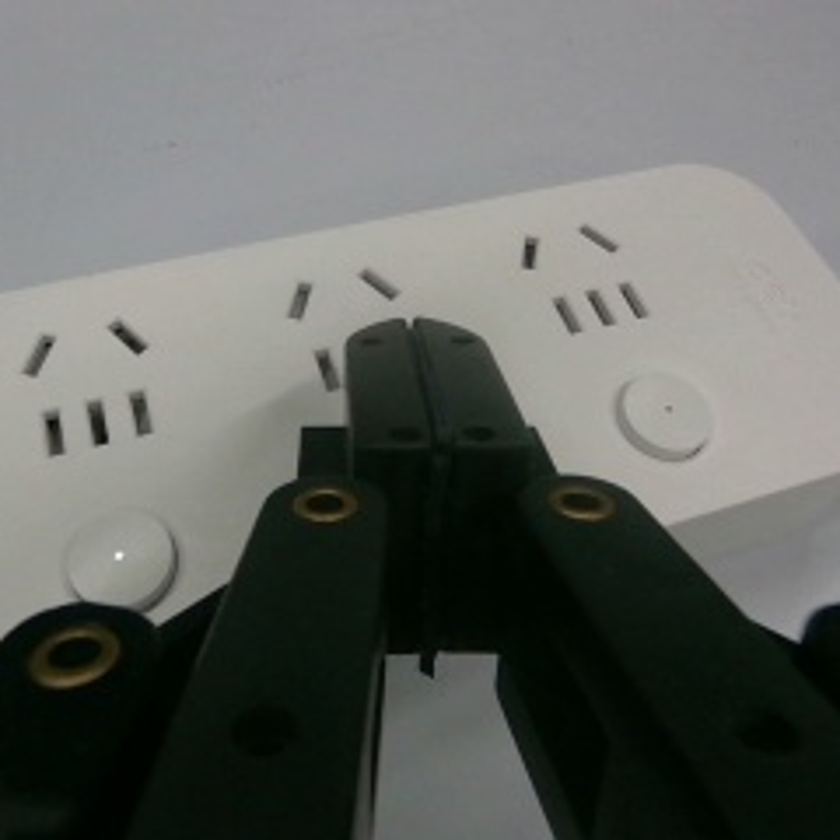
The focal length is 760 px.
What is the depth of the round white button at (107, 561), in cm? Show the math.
Real span: about 1.5 cm
Edge pixels: (64, 561), (176, 561)
Span in pixels = 176 - 64 = 112 px
Depth = focal length * real span / span in pixels = 760 * 1.5 / 112 = 10.2 cm
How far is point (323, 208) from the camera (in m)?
0.18
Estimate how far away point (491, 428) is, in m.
0.08
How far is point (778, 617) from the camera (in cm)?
13.6
